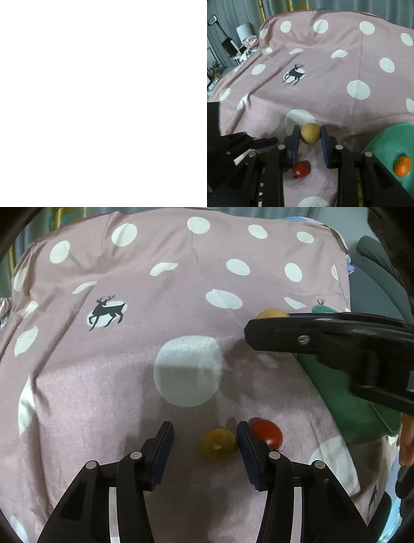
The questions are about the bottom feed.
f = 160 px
- distance camera the red tomato at pixel (267, 433)
- 11.3cm.
- how far past the spot at (160, 281) is the spot at (206, 251), depth-wise
- 6.0cm.
- How far does the camera sit from the small yellow fruit at pixel (218, 443)?
- 10.4cm.
